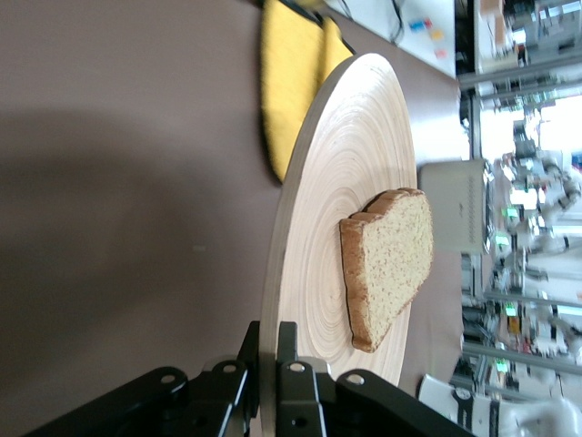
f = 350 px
what is distance of the toast to the camera
Not visible? Then just say "skip". approx. 30.2 centimeters
